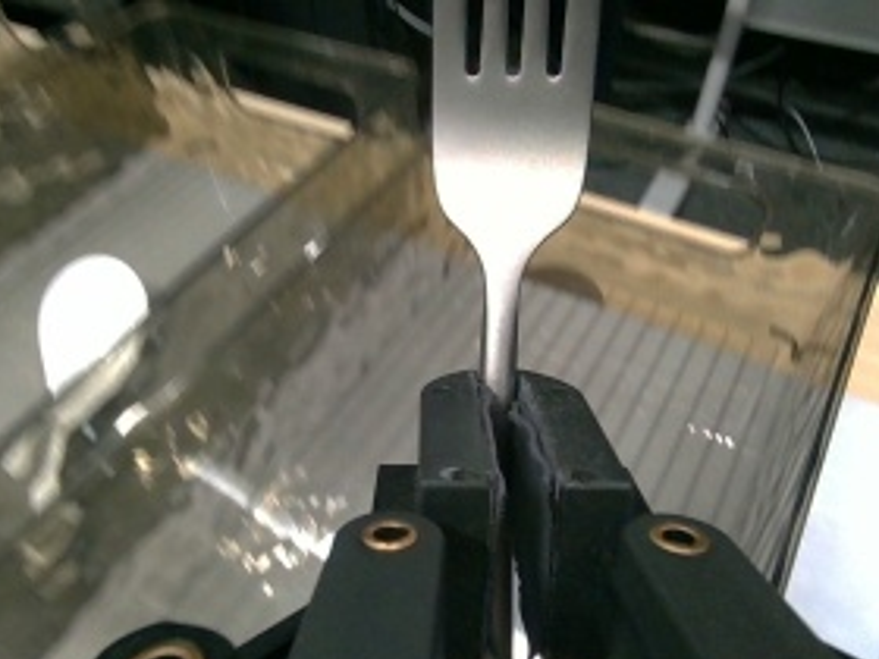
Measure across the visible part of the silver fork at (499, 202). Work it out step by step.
True span: about 1.9 cm
Endpoints: (441, 202), (576, 202)
Apparent span = 576 - 441 = 135 px
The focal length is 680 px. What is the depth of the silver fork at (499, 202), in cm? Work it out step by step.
Depth = focal length * true span / apparent span = 680 * 1.9 / 135 = 9.6 cm
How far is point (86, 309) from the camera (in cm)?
27.6
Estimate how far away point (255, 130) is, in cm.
34.9
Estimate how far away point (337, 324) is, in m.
0.24
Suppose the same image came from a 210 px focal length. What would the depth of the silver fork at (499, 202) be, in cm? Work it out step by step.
Depth = focal length * true span / apparent span = 210 * 1.9 / 135 = 3.0 cm
